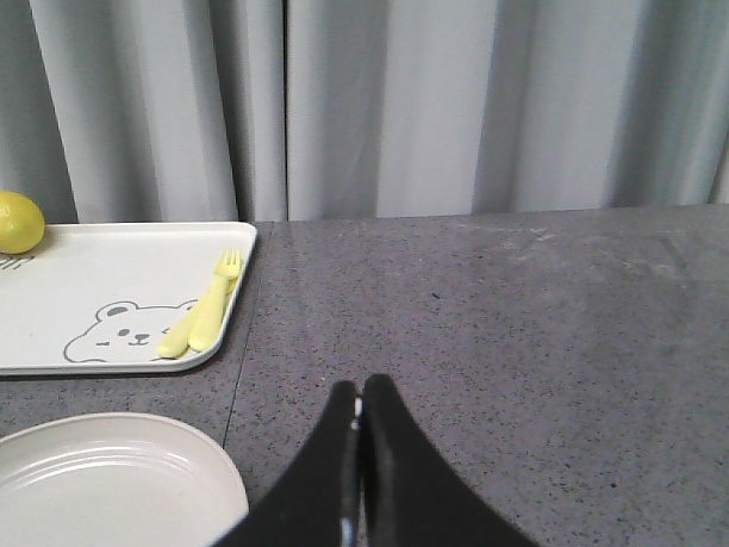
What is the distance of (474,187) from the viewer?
28.64 inches

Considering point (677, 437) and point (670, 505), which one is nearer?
point (670, 505)

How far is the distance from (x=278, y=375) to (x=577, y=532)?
0.229m

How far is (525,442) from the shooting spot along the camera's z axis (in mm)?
390

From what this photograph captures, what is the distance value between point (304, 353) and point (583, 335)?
23.3 centimetres

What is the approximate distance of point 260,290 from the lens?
56.7 centimetres

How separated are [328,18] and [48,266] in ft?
1.278

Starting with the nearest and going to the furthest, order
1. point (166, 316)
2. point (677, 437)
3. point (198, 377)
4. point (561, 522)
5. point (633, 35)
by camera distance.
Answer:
1. point (561, 522)
2. point (677, 437)
3. point (198, 377)
4. point (166, 316)
5. point (633, 35)

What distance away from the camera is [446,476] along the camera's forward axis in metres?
0.078

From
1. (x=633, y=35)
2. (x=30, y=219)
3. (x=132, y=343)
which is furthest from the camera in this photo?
(x=633, y=35)

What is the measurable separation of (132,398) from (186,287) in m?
0.153

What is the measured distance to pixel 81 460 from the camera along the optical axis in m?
0.369

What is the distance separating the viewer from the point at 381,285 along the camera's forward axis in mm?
575

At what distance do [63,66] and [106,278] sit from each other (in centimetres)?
23.6

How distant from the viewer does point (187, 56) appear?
0.622 metres

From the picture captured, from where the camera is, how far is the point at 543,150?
72.6 cm

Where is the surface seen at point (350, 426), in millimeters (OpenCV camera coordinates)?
(-2, 24, 93)

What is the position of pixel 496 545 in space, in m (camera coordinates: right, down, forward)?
(0.014, 0.028, 0.063)

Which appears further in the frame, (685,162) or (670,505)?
(685,162)

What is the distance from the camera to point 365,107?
0.688 metres

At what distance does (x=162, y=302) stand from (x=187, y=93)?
0.244 meters

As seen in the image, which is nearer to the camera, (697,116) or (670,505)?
(670,505)

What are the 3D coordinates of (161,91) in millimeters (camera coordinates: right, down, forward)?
(-225, -202, 647)
